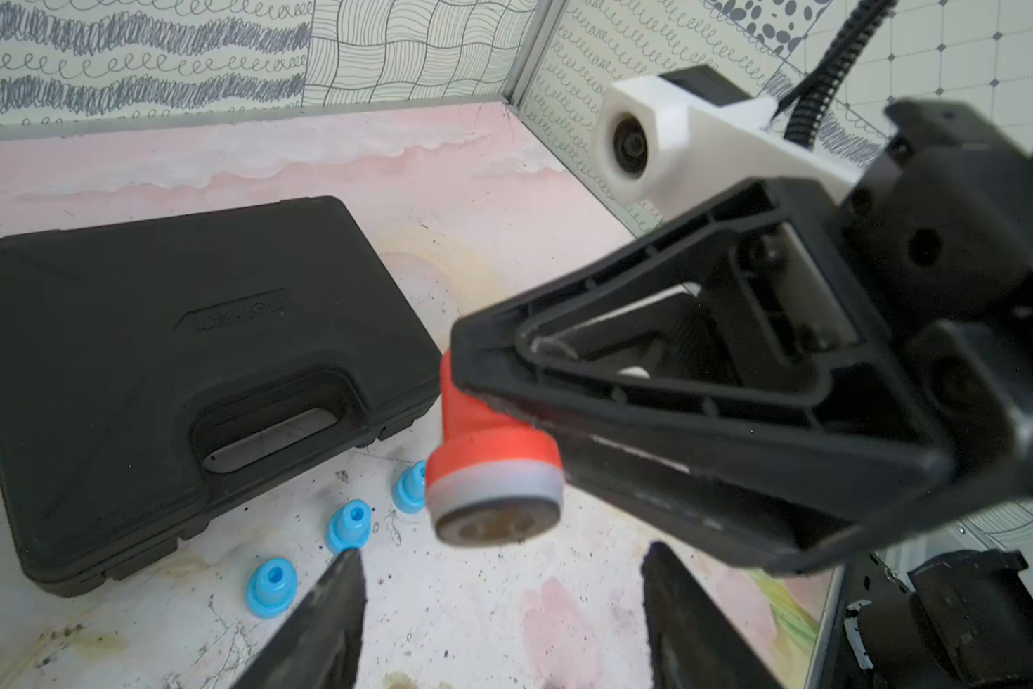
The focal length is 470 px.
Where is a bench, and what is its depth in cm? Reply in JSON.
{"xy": [498, 623], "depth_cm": 31.5}
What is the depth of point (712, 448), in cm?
7.9
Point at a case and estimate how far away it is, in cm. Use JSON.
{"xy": [168, 362], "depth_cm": 26.4}
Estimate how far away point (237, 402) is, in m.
0.28
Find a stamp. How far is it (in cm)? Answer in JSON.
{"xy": [482, 433], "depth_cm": 8.6}
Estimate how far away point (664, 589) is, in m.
0.08
